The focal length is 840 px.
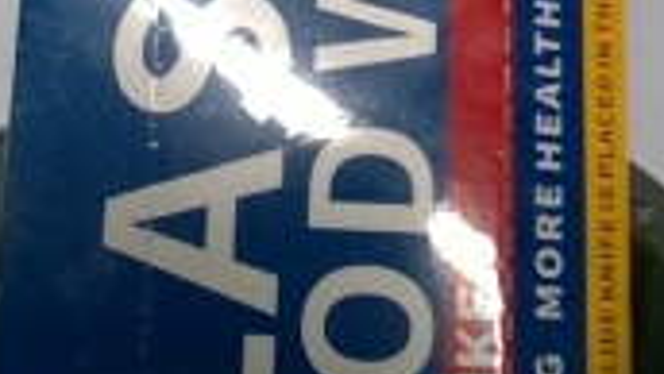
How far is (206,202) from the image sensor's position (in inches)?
2.87

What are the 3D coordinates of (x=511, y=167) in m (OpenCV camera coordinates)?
(0.015, -0.002, 0.075)

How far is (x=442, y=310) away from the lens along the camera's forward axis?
0.07m

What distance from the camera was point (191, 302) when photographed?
72 mm

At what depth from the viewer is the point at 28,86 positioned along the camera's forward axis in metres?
0.07

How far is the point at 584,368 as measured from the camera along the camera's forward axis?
7.5 cm

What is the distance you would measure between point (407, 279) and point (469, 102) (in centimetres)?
1.7

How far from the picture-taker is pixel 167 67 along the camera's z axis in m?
0.07

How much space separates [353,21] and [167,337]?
0.03 m

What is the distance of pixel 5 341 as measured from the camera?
70 mm

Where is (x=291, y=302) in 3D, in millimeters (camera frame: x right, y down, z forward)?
(-4, 10, 72)

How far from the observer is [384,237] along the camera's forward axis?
73 mm

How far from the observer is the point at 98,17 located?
75 mm

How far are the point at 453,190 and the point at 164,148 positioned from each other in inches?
1.01

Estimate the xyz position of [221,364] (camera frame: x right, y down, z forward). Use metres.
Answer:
(-0.009, 0.015, 0.071)
